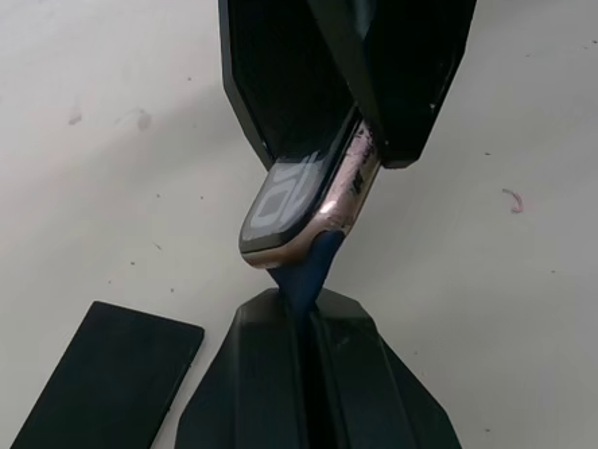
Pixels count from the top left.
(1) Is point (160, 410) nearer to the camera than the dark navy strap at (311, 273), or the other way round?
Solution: dark navy strap at (311, 273)
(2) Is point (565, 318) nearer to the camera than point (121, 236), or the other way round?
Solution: point (565, 318)
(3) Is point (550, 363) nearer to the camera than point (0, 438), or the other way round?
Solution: point (550, 363)
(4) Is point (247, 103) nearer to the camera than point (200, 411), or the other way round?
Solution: point (200, 411)
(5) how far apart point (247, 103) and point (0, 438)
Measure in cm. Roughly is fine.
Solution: 16
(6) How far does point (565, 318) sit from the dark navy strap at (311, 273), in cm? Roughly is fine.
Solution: 10
